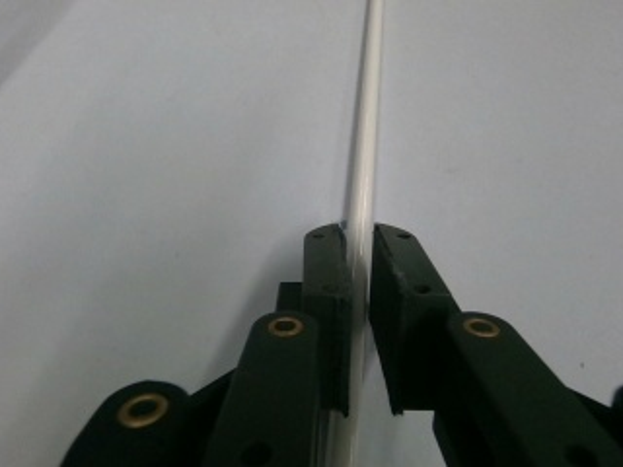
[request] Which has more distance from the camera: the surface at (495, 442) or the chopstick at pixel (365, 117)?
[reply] The chopstick at pixel (365, 117).
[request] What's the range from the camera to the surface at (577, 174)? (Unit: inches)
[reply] Around 5.4 inches.
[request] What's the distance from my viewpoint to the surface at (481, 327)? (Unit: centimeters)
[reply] Around 7.1 centimeters.
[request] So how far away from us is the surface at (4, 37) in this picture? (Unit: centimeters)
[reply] Around 13.5 centimeters.
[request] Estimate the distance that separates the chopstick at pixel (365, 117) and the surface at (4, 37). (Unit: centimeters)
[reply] Around 11.7 centimeters.
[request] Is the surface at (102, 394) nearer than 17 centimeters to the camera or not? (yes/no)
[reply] Yes.
